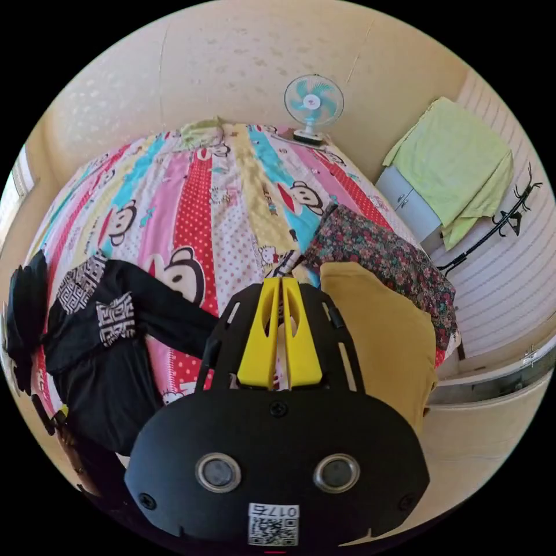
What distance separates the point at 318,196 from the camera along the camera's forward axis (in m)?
0.644

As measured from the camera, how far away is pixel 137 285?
349mm

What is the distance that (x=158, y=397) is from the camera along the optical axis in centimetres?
25.5

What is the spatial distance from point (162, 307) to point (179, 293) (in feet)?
0.190

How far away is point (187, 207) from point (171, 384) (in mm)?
559

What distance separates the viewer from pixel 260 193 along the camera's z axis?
58.3 centimetres

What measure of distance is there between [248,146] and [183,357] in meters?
1.128

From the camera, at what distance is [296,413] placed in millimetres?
43

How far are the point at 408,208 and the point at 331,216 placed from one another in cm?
165.4

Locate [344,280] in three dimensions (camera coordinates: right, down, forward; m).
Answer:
(0.161, -0.007, 0.378)

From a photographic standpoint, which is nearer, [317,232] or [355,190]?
[317,232]

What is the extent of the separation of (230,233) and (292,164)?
1.994 feet

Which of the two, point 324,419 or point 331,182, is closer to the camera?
point 324,419

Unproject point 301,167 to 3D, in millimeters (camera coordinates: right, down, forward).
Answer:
(123, -629, 752)

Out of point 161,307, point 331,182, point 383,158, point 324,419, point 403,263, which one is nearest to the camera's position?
point 324,419

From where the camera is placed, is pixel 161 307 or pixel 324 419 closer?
pixel 324 419

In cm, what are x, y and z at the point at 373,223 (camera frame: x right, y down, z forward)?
(40.0, -24.9, 59.6)

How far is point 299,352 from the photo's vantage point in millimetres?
68

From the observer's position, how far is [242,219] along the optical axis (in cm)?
51.0

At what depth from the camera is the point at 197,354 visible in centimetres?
32.5

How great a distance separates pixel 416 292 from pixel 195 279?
72.7 centimetres

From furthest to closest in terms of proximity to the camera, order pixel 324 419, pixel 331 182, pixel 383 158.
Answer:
pixel 383 158 → pixel 331 182 → pixel 324 419

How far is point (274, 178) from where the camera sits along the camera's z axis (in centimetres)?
66.0
